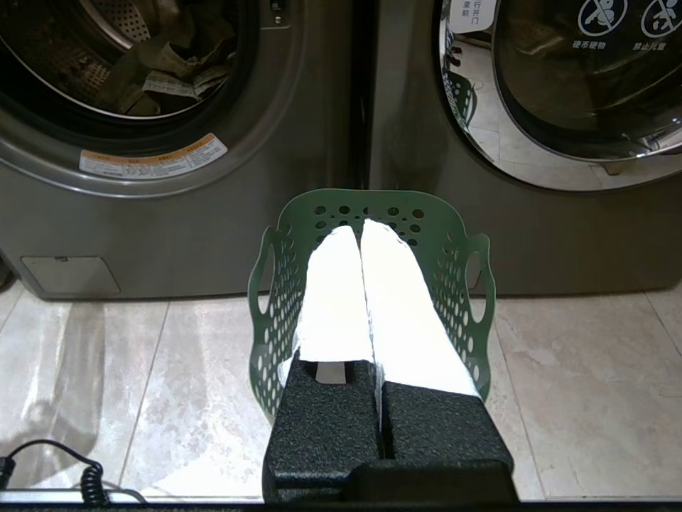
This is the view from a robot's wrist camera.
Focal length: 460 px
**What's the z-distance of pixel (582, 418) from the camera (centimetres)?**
79.6 centimetres, roughly.

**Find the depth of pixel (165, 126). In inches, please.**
I'd estimate 28.4 inches.

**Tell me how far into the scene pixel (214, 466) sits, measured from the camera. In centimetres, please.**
Depth: 73.0 centimetres.

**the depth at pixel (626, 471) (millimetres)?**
It's 736 millimetres away.

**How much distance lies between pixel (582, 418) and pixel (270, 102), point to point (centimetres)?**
Just about 72.2 centimetres.

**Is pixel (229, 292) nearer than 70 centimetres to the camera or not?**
Nope.

